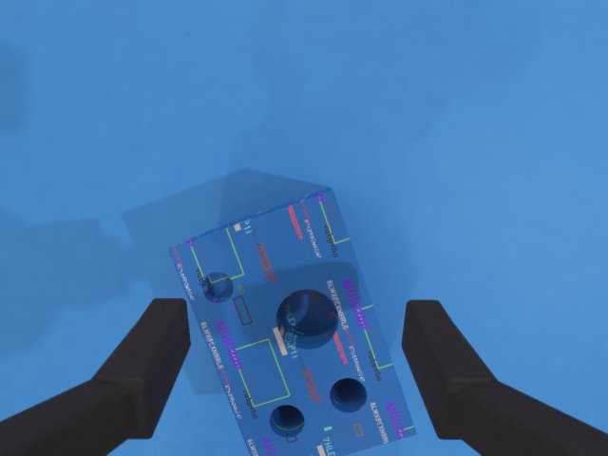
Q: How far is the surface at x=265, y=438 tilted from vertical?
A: 90 degrees
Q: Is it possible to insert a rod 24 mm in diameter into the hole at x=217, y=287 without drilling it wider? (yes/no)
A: no
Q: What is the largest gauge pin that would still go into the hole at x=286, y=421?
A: 14 mm
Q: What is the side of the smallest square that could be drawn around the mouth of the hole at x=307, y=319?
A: 23 mm
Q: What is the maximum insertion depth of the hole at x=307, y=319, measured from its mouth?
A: 18 mm
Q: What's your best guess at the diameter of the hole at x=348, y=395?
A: 14 mm
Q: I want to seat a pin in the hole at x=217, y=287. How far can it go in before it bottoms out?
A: 6 mm
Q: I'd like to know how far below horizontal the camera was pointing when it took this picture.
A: 82 degrees
